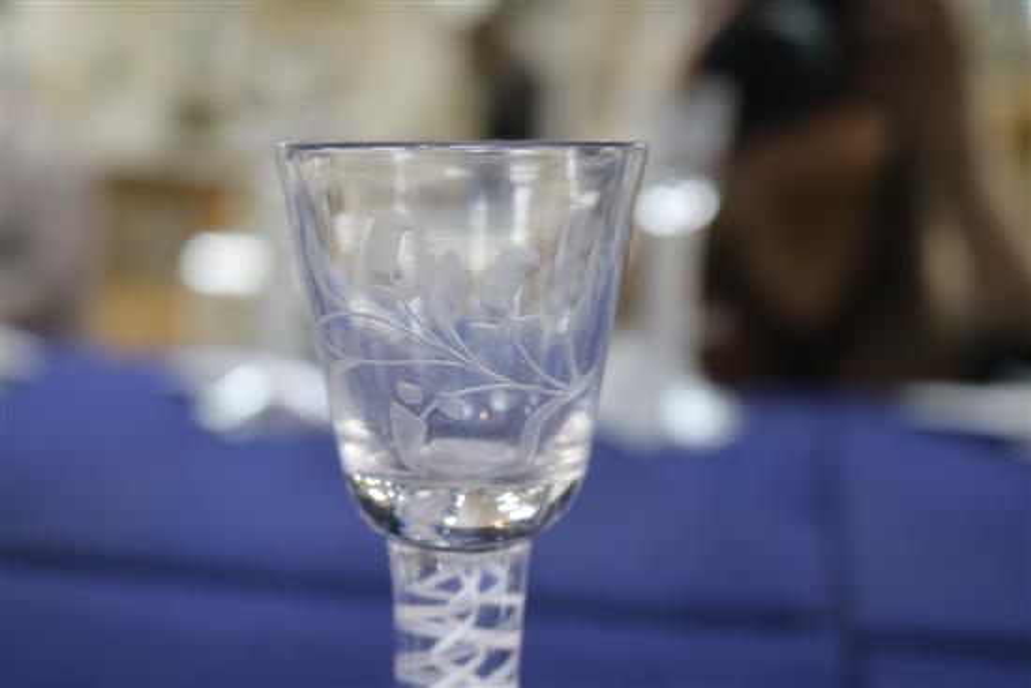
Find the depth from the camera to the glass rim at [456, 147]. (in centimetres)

32.4

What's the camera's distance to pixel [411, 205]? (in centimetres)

32.8

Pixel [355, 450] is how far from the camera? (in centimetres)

34.5

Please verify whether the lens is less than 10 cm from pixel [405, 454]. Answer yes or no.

No.

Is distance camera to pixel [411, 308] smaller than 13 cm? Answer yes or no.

No.

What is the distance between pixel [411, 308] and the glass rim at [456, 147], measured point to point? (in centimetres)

2.6

